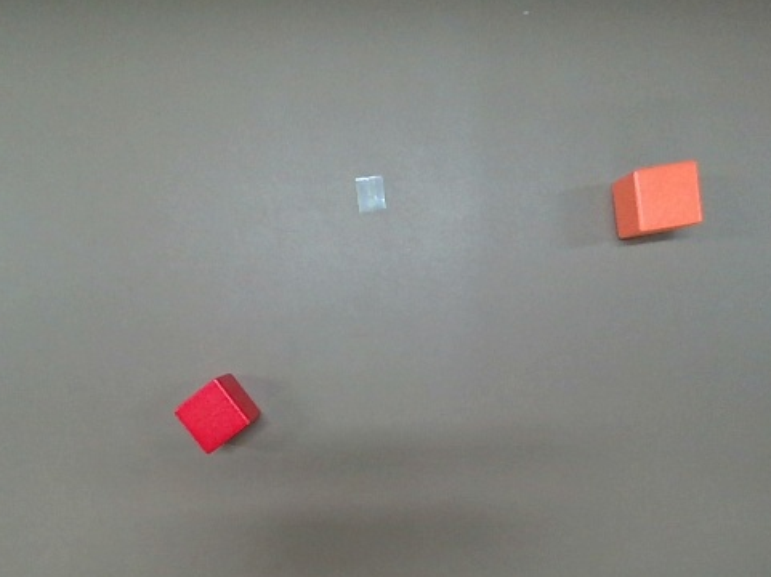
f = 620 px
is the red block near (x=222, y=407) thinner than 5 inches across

Yes.

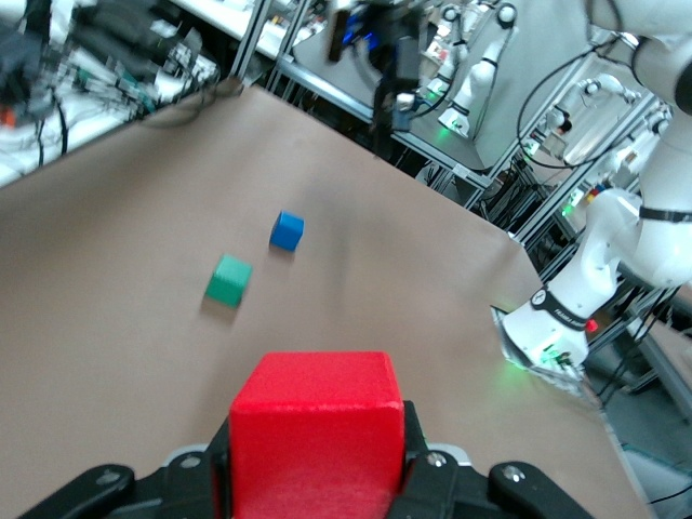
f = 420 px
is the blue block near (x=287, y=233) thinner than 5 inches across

Yes.

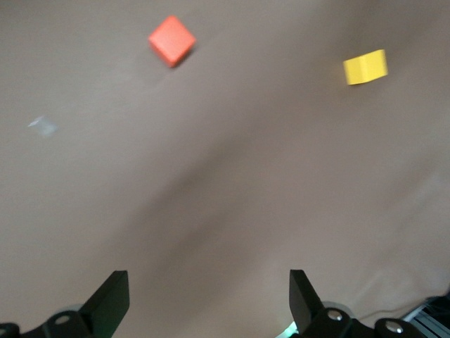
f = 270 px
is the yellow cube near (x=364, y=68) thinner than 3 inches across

Yes.

